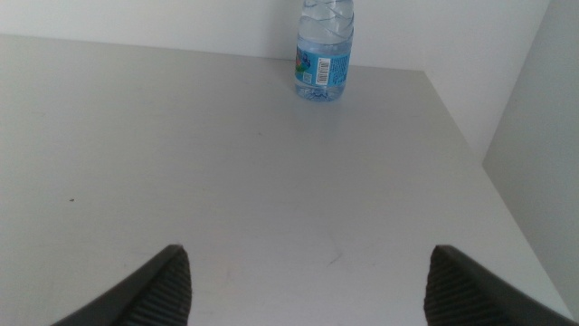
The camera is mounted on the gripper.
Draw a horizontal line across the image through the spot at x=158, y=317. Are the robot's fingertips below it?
no
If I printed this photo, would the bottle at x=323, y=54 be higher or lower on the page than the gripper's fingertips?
higher
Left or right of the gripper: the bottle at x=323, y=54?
right
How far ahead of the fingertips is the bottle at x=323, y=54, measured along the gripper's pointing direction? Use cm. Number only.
39.3
